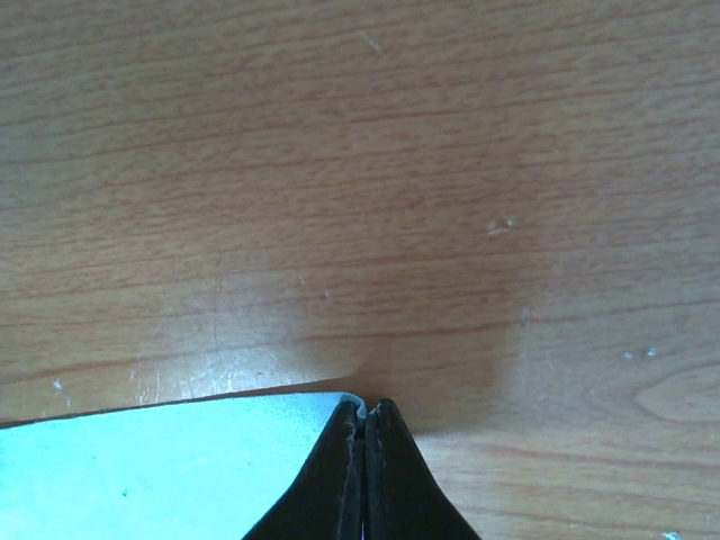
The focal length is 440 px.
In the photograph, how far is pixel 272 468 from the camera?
0.103 m

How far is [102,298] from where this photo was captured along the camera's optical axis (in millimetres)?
94

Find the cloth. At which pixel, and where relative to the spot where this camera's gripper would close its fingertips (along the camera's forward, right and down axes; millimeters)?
(169,460), offset (10, -48, 14)

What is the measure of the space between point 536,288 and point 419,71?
0.148 feet

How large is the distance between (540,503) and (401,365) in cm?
4.7

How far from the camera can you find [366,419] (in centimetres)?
9.2

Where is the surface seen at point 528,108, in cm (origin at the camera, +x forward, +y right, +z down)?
(7.4, 2.9, -2.7)

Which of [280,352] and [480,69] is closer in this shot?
[480,69]

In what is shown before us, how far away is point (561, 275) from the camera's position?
8.2 cm

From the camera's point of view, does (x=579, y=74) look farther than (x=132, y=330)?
No

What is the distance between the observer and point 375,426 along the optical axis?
0.087 m

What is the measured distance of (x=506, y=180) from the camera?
7.8 cm

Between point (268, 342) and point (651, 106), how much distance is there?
0.083m

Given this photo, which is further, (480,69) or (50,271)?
(50,271)

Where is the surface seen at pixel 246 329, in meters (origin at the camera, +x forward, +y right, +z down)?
(0.093, -0.024, 0.013)

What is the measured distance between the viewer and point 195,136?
82 mm

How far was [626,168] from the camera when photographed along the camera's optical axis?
0.075m

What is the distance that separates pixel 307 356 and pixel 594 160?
66 millimetres
